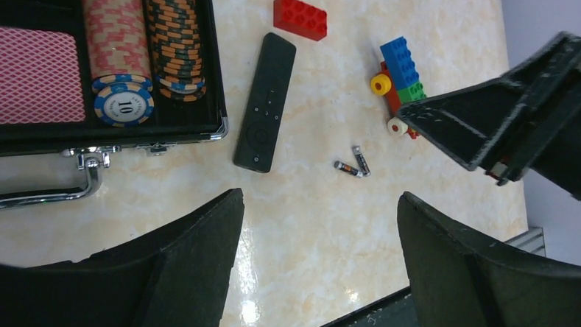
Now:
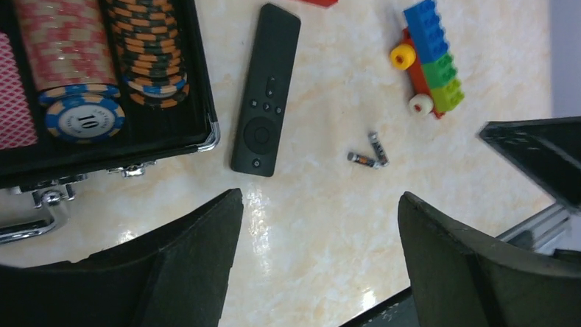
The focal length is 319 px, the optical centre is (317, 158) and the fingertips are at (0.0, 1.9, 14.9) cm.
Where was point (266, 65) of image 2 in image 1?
[267, 80]
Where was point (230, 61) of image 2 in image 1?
[238, 76]
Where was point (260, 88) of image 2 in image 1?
[261, 98]
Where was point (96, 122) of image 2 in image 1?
[131, 108]
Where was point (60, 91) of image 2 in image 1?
[111, 78]
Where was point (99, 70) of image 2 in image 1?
[141, 66]
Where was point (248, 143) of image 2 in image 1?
[249, 141]
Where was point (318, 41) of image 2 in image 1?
[310, 66]
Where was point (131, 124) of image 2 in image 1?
[158, 113]
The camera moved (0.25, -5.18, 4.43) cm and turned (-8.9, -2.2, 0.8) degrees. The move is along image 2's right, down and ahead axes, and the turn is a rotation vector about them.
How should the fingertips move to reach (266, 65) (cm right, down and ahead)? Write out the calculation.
Match in image 1: (267, 80)
Lens distortion: small
Without the rotation = (267, 80) rotated by (8.9, 2.2, -0.8) degrees = (276, 26)
Shift in y = 26 - 65 = -39 px
Pixels from centre = 26 - 158 = -132 px
Depth = (focal length * move down - pixels from centre * move ahead) / shift = (319 * (-5.18) - (-132) * 4.43) / (-39) = (-1652.42 - (-584.76)) / (-39) = -1067.66 / (-39) = 27.4 cm
Right of the camera = (x - centre x) * depth / focal length = (266 - 317) * 27.4 / 319 = -4.4 cm
Down from the camera = (y - centre y) * depth / focal length = (65 - 158) * 27.4 / 319 = -8.0 cm
From the fingertips = (right, down, depth) - fingertips = (-4.4, -8.0, 27.4) - (0.0, 1.9, 14.9) = (-4.4, -9.9, 12.5) cm
Is that point where the fingertips would close? no
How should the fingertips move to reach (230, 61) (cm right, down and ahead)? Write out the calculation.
Match in image 1: (238, 76)
Lens distortion: small
Without the rotation = (238, 76) rotated by (8.9, 2.2, -0.8) degrees = (245, 23)
Shift in y = 23 - 61 = -38 px
Pixels from centre = 23 - 158 = -135 px
Depth = (focal length * move down - pixels from centre * move ahead) / shift = (319 * (-5.18) - (-135) * 4.43) / (-38) = (-1652.42 - (-598.05)) / (-38) = -1054.37 / (-38) = 27.7 cm
Right of the camera = (x - centre x) * depth / focal length = (230 - 317) * 27.7 / 319 = -7.6 cm
Down from the camera = (y - centre y) * depth / focal length = (61 - 158) * 27.7 / 319 = -8.4 cm
From the fingertips = (right, down, depth) - fingertips = (-7.6, -8.4, 27.7) - (0.0, 1.9, 14.9) = (-7.6, -10.3, 12.8) cm
Is that point where the fingertips would close? no
